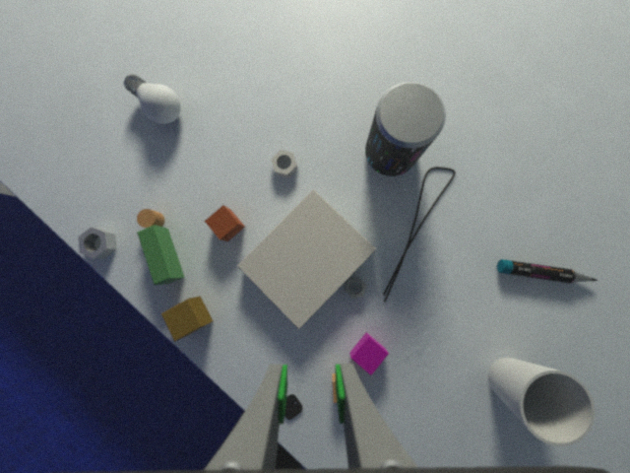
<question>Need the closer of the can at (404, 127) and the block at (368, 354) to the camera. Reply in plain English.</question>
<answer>The can is closer to the camera.</answer>
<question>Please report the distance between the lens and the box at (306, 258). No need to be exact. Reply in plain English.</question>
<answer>15 inches from the camera.</answer>
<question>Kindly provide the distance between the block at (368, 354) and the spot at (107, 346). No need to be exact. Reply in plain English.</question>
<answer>It's about 29 inches.</answer>
